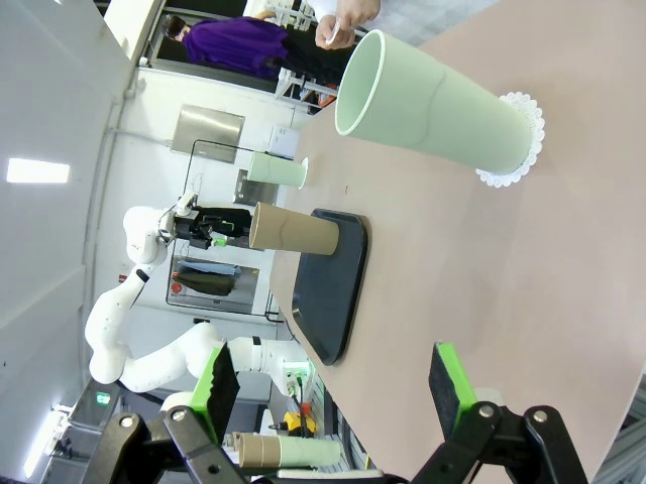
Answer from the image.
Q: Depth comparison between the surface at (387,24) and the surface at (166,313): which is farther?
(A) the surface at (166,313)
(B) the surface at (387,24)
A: (A) the surface at (166,313)
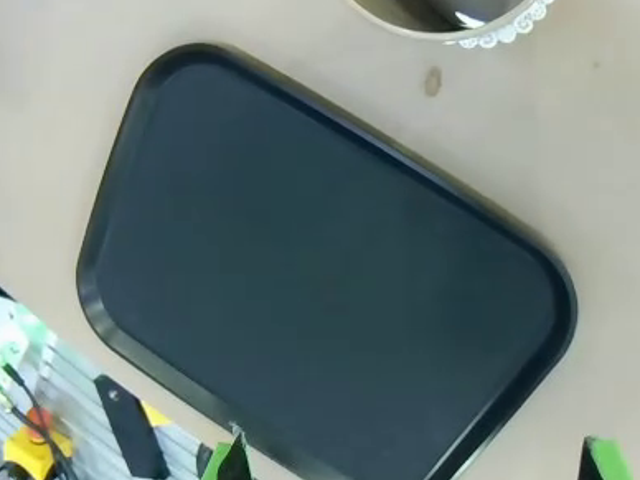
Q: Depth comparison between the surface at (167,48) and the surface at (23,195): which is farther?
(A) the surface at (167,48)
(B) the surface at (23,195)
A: (B) the surface at (23,195)
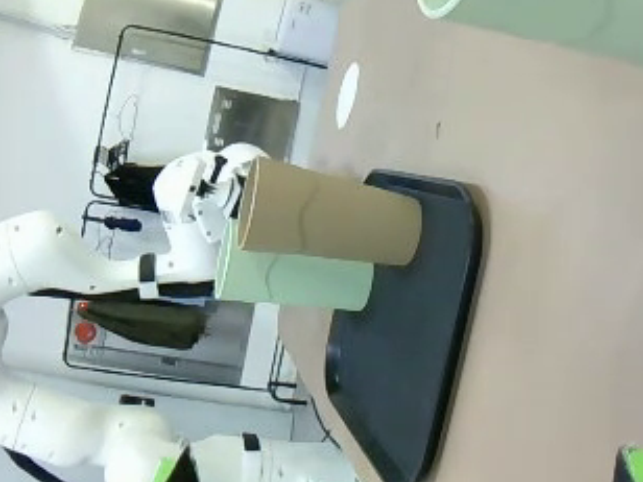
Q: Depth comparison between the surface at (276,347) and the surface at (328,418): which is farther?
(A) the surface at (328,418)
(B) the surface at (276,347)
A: (B) the surface at (276,347)
